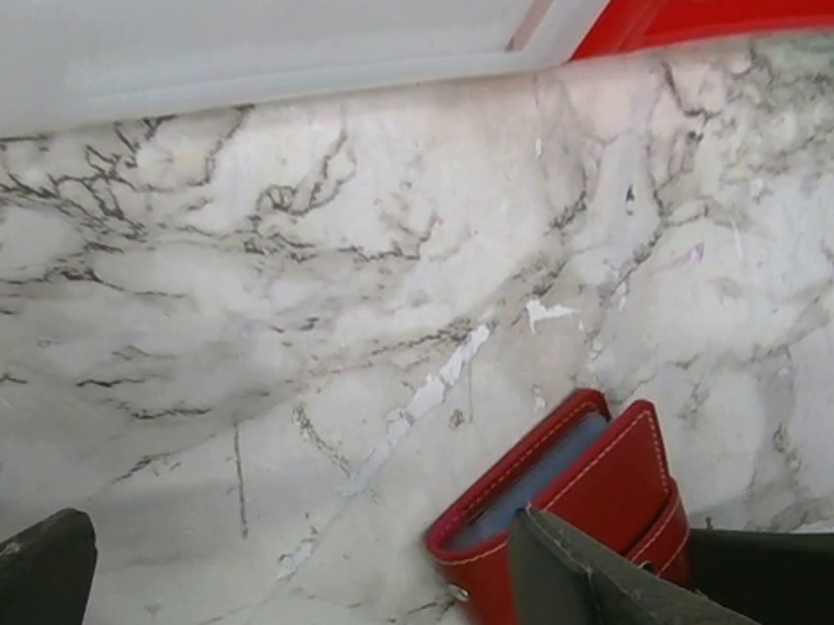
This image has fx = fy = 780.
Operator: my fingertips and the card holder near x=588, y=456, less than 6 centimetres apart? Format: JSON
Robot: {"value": false}
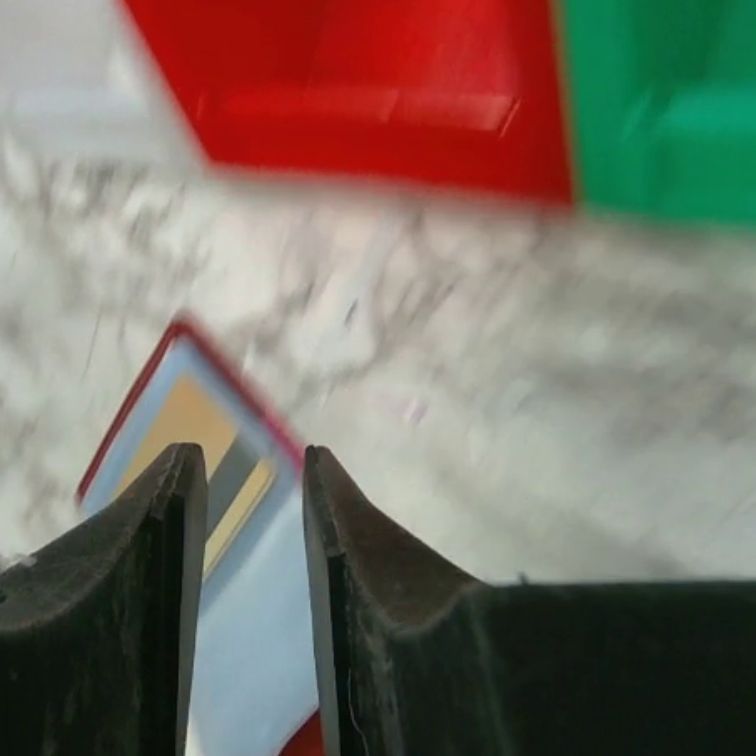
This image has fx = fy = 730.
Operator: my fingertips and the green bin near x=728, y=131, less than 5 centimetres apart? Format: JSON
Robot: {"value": false}
